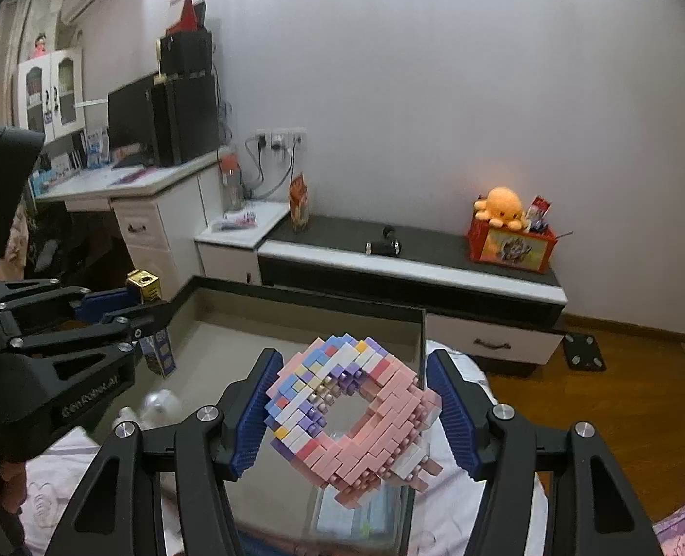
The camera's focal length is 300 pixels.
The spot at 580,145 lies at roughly 843 millimetres from the camera.
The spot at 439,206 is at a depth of 1192 millimetres.
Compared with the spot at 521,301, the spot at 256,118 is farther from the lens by 247 millimetres.
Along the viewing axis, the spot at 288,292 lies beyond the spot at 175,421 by 110 millimetres.
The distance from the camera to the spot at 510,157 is 988 millimetres.
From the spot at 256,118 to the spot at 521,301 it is 1310 millimetres.
